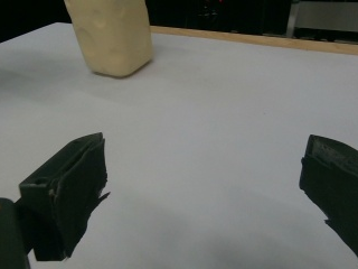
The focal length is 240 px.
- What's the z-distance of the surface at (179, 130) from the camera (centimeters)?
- 24.6 cm
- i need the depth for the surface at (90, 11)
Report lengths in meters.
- 0.288 m
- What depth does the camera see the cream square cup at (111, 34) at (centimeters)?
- 30.0 cm
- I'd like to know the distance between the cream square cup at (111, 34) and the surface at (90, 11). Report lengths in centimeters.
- 3.3 cm
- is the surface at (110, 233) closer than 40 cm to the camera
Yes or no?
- yes
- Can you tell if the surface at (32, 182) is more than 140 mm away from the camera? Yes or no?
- no
